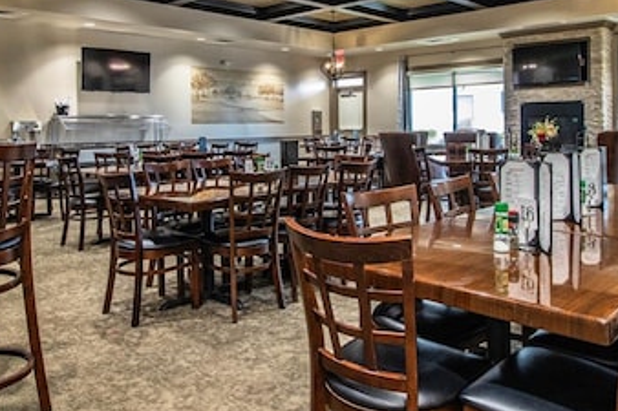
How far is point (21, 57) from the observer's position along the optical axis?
8442 mm

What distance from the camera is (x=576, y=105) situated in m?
9.62

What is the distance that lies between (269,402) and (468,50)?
10497mm

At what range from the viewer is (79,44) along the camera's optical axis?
9077mm

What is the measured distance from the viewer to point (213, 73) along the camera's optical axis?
11.1 m

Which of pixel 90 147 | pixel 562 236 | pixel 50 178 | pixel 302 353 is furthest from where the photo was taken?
pixel 90 147

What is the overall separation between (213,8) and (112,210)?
6770mm

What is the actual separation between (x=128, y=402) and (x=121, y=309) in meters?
1.32

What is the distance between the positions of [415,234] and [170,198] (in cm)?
202

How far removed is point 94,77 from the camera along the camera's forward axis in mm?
9270

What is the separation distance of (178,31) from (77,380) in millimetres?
7595

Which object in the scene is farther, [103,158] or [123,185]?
[103,158]

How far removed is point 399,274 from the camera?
1.59 m

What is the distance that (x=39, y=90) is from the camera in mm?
8714

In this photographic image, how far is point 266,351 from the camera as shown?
3165mm

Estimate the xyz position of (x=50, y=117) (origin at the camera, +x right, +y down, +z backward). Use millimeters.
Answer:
(-4250, -1461, -8891)

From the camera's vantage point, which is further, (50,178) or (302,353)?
(50,178)

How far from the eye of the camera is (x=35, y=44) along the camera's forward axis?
858 centimetres

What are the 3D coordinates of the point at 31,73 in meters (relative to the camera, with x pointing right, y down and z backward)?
(-4.45, -2.13, -8.60)

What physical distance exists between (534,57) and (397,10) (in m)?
2.68

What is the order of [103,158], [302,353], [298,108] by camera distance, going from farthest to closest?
[298,108], [103,158], [302,353]

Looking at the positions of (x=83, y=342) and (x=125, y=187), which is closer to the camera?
(x=83, y=342)

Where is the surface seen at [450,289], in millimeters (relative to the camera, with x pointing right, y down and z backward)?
(377, 216, -1527)
